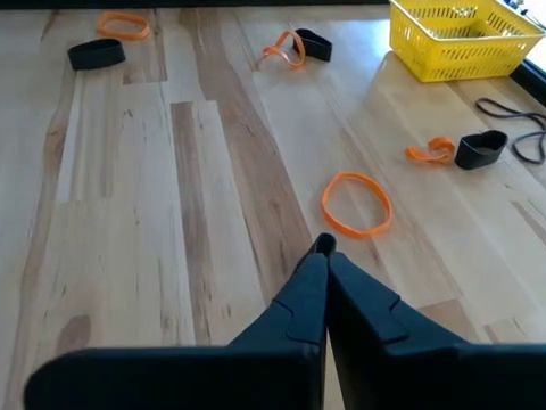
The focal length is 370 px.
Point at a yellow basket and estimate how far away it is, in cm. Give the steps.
Pixel: (465, 41)
Edges: (390, 41), (537, 41)
Size in pixels = 537 - 390 = 147 px
Physical size ≈ 16.2 cm
Depth = focal length · physical size / size in pixels = 370 · 16.2 / 147 = 40.8 cm
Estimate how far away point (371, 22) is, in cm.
52.3
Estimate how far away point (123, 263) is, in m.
0.239
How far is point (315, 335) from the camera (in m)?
0.060
